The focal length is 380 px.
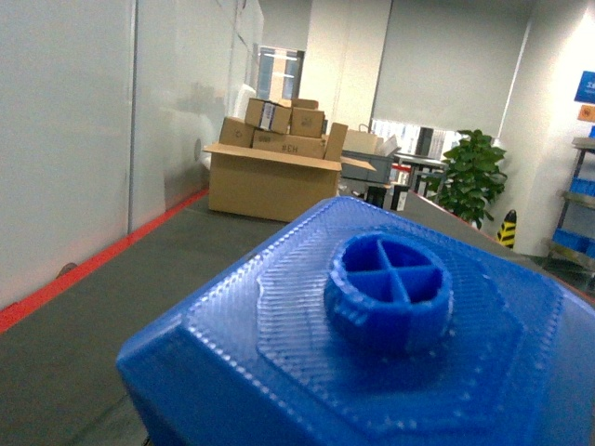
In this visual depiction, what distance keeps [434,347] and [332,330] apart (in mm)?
19

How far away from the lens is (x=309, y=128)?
1.380 m

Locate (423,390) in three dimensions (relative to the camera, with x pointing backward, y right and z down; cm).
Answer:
(-6.3, 2.0, 2.7)

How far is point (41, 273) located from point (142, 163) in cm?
47.4

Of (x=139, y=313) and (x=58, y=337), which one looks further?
(x=139, y=313)

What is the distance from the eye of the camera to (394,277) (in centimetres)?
7.5

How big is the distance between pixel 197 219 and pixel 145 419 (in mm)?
1262

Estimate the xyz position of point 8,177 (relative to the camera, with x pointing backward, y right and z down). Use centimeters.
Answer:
(-59.6, -47.7, -9.1)

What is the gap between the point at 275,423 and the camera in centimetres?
6.0

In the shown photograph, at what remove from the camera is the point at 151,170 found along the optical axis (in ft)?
3.795

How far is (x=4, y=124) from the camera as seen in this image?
570 millimetres

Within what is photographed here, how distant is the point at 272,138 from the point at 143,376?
1.348m

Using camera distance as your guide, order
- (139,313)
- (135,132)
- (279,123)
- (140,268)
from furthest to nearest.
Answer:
(279,123), (135,132), (140,268), (139,313)

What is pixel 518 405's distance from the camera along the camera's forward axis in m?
0.061

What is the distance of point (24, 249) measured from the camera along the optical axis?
2.143ft

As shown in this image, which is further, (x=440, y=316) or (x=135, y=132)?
(x=135, y=132)

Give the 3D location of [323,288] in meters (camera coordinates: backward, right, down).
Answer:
(-0.079, 0.004, 0.012)

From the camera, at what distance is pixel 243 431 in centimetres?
6.4

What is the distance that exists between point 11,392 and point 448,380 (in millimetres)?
572

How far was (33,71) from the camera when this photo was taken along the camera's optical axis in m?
0.617

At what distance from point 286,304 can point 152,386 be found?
0.097 ft

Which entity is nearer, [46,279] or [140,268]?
[46,279]

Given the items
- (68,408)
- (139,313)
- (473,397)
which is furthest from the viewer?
(139,313)
